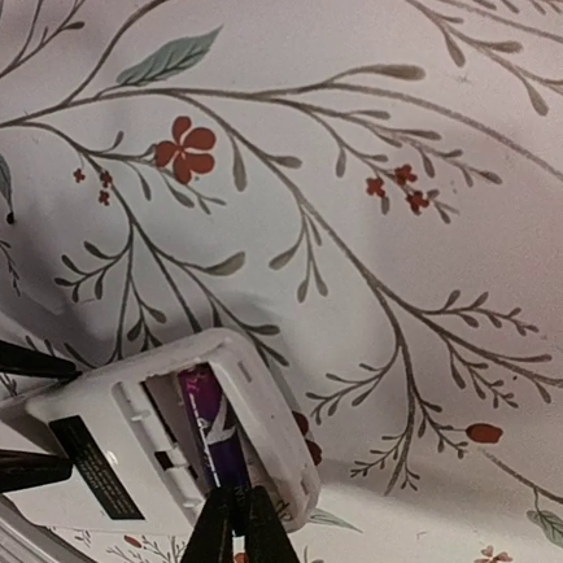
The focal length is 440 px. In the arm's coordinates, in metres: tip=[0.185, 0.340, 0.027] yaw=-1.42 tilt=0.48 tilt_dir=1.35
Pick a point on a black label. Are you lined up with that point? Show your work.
Black label: pixel (71, 433)
Going straight down, the gripper lands at: (267, 458)
Gap right in the image ≈ -0.051 m
Gap up in the image ≈ 0.004 m
Image right, in the arm's axes = (cos(yaw), sin(yaw)) = (cos(-1.42), sin(-1.42)) = (0.150, -0.989)
Image up, in the arm's axes = (-sin(yaw), cos(yaw)) = (0.989, 0.150)
Move = gap right * image right + gap up * image up = -0.051 * (0.150, -0.989) + 0.004 * (0.989, 0.150) = (-0.004, 0.051) m
Goal = tip + move = (0.185, 0.340) + (-0.004, 0.051) = (0.181, 0.391) m
Distance to move = sqrt((-0.004)^2 + 0.051^2) = 0.051 m
Lined up (within 0.02 m)? 0.051 >= 0.02, so no
